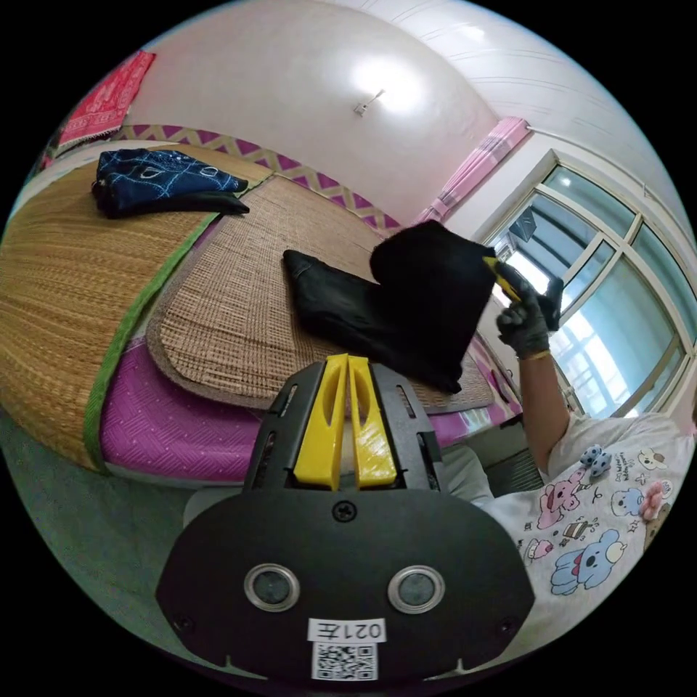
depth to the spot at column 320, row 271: 16 in.
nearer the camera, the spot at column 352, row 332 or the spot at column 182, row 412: The spot at column 182, row 412.
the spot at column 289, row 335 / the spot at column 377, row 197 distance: 83 in.
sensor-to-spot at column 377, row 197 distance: 67 in.
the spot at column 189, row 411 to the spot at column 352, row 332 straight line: 10 in.
